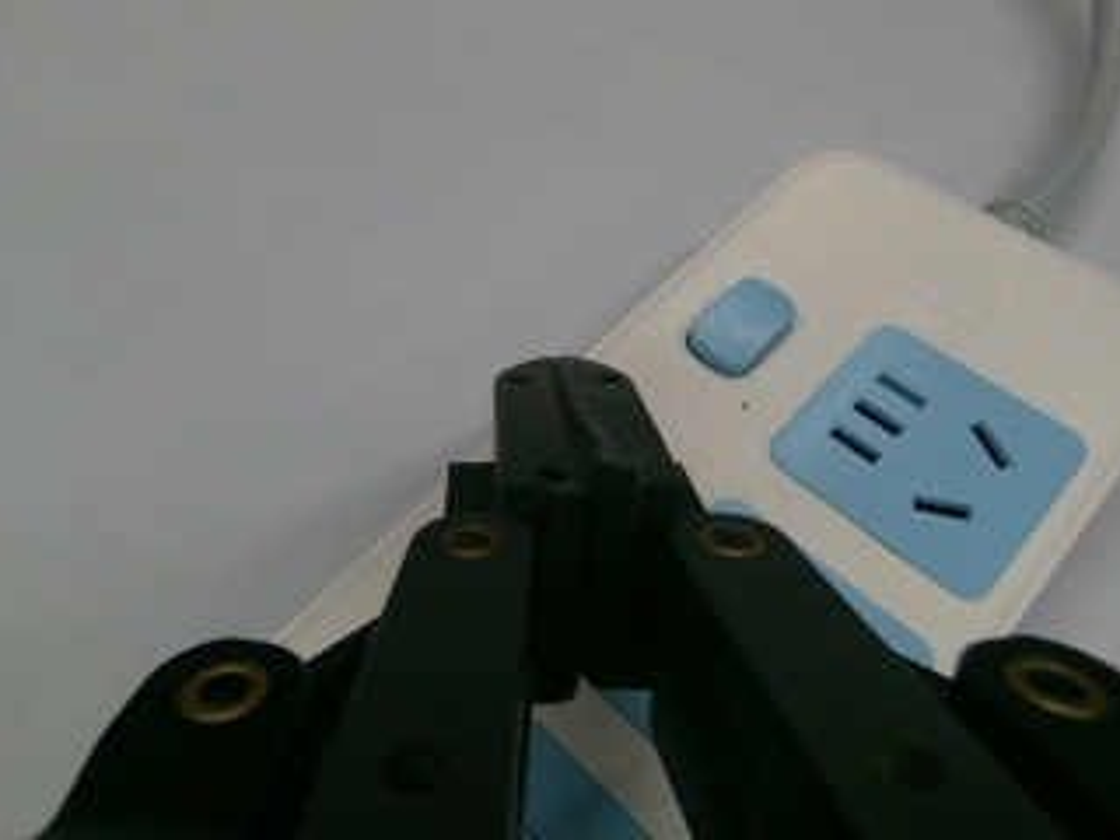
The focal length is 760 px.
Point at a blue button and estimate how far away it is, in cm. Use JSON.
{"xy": [743, 323], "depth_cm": 12.0}
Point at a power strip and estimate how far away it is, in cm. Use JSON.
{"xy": [908, 379], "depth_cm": 11.6}
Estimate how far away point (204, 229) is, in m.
0.183
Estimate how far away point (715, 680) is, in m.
0.065
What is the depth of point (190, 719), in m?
0.056
